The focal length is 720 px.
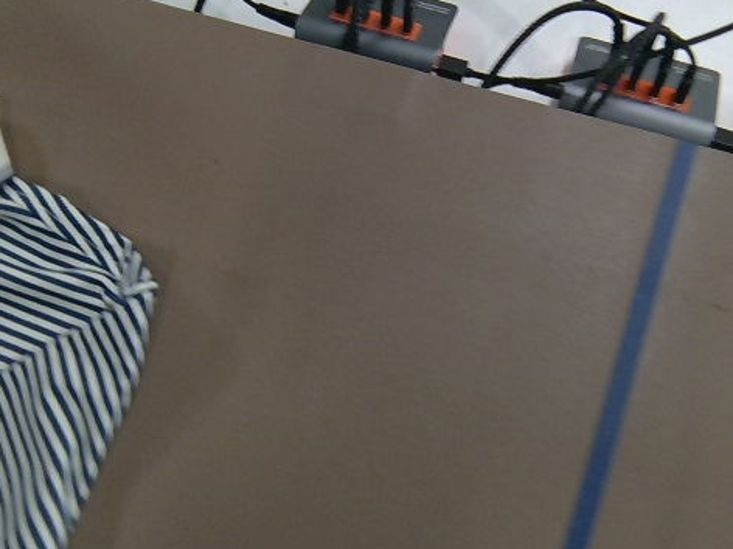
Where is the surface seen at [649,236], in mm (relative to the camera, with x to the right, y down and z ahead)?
(135, -18, 338)

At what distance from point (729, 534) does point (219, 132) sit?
300 millimetres

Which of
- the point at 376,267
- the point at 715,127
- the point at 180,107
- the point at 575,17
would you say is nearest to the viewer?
the point at 376,267

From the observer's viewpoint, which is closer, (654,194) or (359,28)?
(654,194)

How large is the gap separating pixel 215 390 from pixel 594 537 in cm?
17.8

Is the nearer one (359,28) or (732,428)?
(732,428)

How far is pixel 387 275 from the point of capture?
339mm

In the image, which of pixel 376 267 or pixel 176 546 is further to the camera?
pixel 376 267

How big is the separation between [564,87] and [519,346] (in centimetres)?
18.4

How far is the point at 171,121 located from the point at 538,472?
247 mm

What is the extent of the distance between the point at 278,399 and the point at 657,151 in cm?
21.9

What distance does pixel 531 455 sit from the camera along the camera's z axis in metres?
0.310

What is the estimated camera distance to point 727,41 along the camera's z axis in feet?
1.567

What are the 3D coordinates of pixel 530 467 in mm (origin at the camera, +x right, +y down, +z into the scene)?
(71, 84, 308)

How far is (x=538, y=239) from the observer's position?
0.340 metres

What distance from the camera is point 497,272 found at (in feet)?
1.104

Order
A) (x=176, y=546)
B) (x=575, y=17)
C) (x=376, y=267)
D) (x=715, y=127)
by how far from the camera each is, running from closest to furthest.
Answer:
(x=176, y=546) → (x=376, y=267) → (x=715, y=127) → (x=575, y=17)

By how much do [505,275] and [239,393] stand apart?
134 millimetres

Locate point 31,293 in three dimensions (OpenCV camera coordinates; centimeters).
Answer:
(-15.7, 0.9, 34.3)

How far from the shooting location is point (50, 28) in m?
0.391

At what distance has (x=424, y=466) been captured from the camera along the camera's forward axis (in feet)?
1.021

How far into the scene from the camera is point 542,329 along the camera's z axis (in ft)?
1.073

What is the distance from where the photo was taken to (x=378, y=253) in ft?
1.125
